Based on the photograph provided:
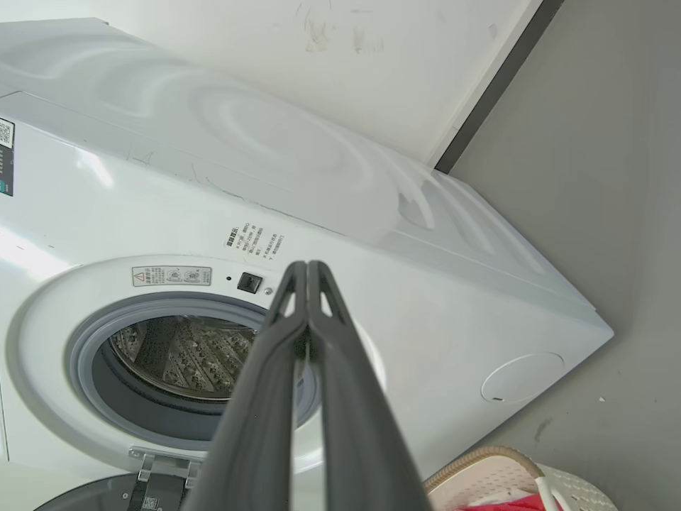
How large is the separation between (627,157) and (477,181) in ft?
1.083

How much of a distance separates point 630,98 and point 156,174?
704mm

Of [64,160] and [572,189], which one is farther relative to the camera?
[572,189]

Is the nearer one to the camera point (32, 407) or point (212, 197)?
point (212, 197)

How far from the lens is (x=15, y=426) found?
448 mm

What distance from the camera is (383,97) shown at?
852mm

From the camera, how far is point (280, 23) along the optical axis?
0.741 m

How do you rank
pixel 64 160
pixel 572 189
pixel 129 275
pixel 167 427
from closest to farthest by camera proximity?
1. pixel 64 160
2. pixel 129 275
3. pixel 167 427
4. pixel 572 189

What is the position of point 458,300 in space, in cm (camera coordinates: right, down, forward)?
(12.8, 4.9, 39.6)

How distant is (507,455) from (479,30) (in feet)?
2.696

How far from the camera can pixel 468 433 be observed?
1.886 feet

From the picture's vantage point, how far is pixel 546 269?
0.576 meters

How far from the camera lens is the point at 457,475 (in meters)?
0.478

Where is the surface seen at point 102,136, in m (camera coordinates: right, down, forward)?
(-0.195, -0.098, 0.265)

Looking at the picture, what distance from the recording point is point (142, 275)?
0.346 metres

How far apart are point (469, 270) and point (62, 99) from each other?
0.445 metres

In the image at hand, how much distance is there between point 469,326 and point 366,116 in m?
0.628

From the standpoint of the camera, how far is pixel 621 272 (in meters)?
0.516

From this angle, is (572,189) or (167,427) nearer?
(167,427)

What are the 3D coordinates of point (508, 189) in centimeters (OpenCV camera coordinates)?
(35.1, -13.9, 76.5)

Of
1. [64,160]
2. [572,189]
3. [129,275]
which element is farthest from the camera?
[572,189]

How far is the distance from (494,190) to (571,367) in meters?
0.421

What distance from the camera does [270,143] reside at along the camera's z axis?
44.8 cm
